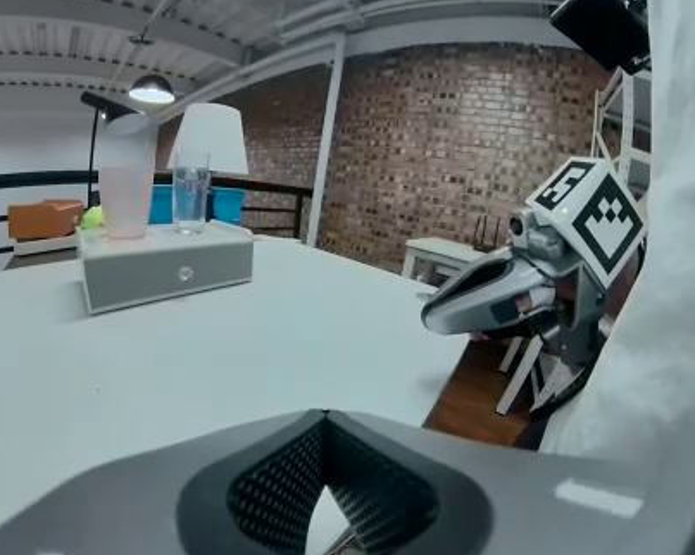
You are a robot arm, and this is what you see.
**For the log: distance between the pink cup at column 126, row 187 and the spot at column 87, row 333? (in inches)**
7.6in

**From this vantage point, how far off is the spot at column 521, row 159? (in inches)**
63.6in

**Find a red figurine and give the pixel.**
not in this picture

